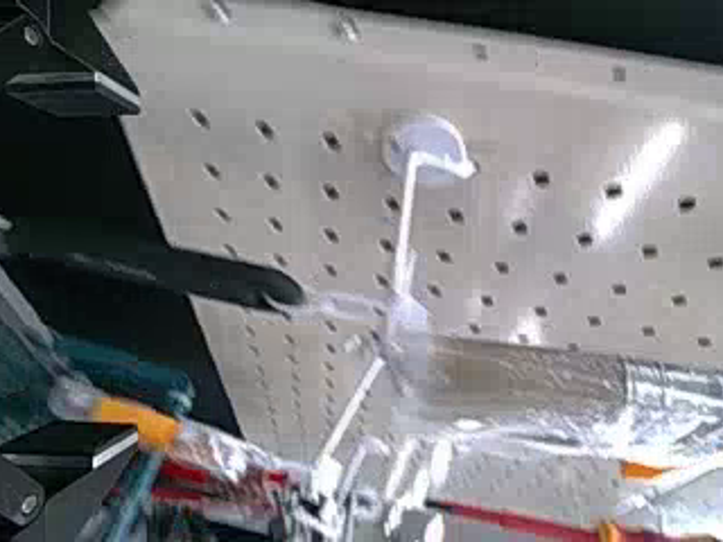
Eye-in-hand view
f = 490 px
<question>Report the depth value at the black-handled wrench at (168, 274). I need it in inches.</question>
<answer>5.9 inches</answer>
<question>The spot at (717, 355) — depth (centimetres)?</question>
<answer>26.3 centimetres</answer>
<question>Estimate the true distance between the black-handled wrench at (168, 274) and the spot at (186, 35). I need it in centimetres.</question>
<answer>9.4 centimetres</answer>
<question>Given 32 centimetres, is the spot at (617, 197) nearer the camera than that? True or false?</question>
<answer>true</answer>
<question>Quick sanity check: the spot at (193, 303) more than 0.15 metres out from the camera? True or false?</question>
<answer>true</answer>
